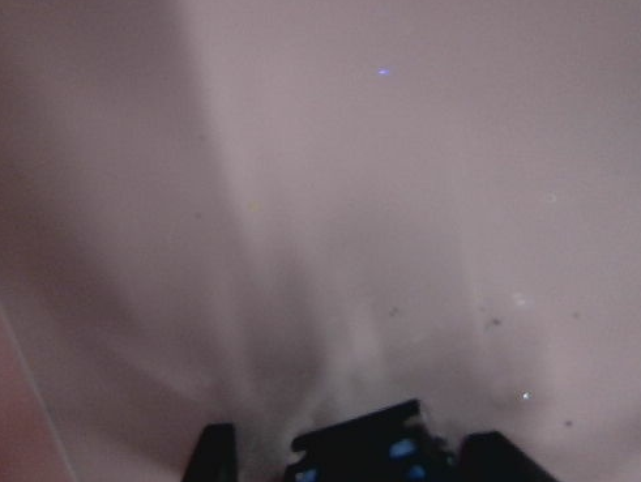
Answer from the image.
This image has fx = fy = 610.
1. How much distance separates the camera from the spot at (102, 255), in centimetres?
I'd estimate 12.7 cm.
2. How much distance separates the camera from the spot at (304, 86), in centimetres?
I'd estimate 11.2 cm.
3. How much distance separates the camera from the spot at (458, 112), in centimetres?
I'd estimate 11.3 cm.
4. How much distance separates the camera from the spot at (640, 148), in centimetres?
I'd estimate 11.4 cm.
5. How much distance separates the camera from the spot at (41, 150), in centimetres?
I'd estimate 11.8 cm.
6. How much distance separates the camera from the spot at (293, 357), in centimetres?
I'd estimate 13.5 cm.
